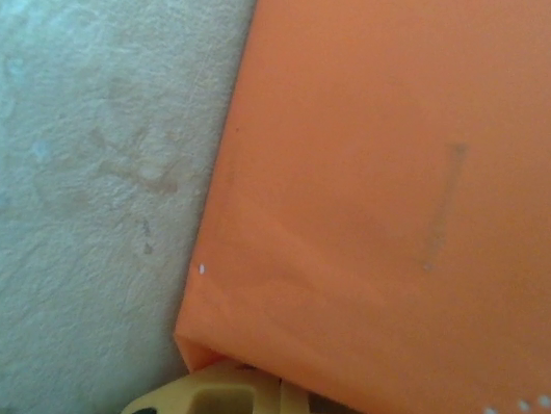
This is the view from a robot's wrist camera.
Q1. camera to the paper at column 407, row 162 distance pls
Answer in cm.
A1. 5.4 cm.

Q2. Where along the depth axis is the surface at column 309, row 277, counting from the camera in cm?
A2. 5.9 cm.

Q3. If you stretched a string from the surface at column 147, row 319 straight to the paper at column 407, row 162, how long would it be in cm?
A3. 5.2 cm.

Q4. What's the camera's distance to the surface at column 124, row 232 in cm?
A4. 6.6 cm.

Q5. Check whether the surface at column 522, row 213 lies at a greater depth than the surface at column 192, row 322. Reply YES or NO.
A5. NO.

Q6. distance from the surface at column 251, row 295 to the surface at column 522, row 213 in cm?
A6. 4.0 cm.

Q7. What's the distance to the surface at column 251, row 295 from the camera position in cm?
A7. 6.4 cm.

